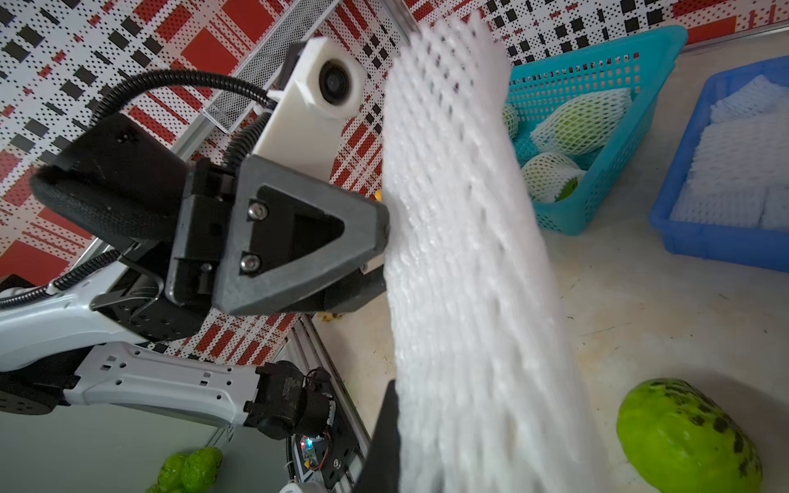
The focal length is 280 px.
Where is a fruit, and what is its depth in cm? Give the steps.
Pixel: (201, 466)
Edge pixels: (184, 465), (217, 474)
Span in the image = sqrt((217 - 184)^2 + (474 - 465)^2) = 34 px
Actual span: about 7.7 cm
Distance = focal length * actual span / span in the image = 280 * 7.7 / 34 = 63.4 cm
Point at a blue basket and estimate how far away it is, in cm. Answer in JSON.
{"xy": [634, 60], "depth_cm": 36.0}
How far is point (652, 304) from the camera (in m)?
0.284
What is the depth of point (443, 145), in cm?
8.0
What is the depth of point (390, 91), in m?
0.108
